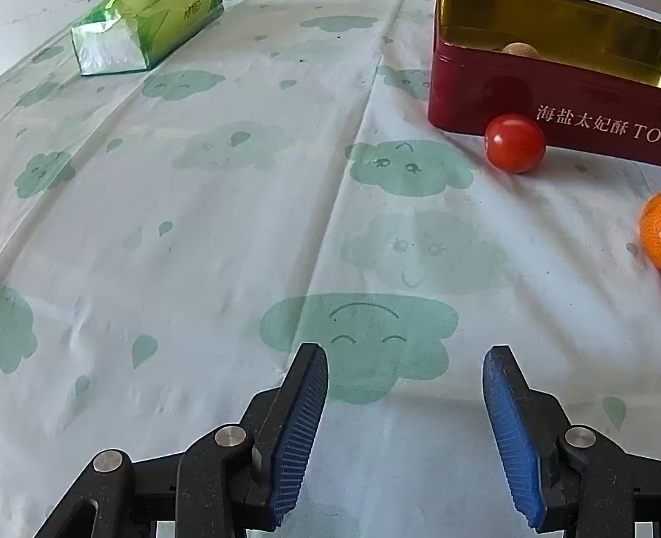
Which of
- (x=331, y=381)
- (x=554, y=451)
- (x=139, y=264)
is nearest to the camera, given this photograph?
(x=554, y=451)

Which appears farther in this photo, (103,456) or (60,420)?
(60,420)

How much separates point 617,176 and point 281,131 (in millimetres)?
193

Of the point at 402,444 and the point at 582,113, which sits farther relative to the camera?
the point at 582,113

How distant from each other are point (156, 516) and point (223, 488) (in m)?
0.02

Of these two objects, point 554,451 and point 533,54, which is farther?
point 533,54

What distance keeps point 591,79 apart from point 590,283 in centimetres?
11.1

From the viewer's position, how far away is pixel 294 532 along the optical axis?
110 mm

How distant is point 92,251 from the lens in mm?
186

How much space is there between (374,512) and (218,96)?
257mm

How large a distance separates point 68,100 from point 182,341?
0.28 m

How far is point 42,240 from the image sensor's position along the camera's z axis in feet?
0.64

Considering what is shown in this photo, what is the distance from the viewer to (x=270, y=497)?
70 millimetres

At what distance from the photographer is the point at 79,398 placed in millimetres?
140

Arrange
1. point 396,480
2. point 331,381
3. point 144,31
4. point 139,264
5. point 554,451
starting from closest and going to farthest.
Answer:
1. point 554,451
2. point 396,480
3. point 331,381
4. point 139,264
5. point 144,31

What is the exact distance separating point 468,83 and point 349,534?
20.7 cm

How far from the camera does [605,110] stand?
7.22 inches

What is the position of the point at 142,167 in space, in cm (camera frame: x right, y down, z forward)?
(-11.0, -5.5, 22.3)

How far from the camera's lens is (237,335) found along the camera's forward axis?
0.505 feet

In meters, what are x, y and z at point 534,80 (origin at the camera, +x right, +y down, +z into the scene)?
(0.103, -0.097, 0.184)

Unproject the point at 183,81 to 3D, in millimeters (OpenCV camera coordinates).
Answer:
(-116, -138, 287)

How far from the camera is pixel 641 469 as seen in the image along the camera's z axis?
6.1 cm

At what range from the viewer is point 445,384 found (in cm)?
13.5
